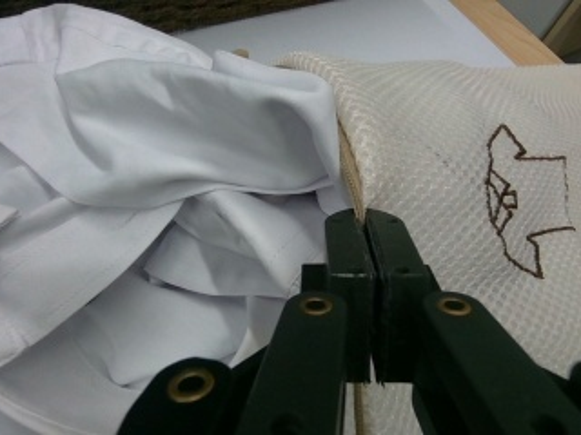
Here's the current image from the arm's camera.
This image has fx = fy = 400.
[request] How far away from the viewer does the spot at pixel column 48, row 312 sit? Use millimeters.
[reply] approx. 129 mm
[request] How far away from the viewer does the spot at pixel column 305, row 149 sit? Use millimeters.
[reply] approx. 131 mm
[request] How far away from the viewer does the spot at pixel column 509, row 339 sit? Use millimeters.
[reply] approx. 58 mm
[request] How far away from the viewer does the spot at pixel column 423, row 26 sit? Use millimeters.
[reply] approx. 330 mm
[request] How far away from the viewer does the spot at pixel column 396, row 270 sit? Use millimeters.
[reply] approx. 78 mm
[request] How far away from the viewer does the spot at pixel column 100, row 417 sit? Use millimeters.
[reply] approx. 167 mm
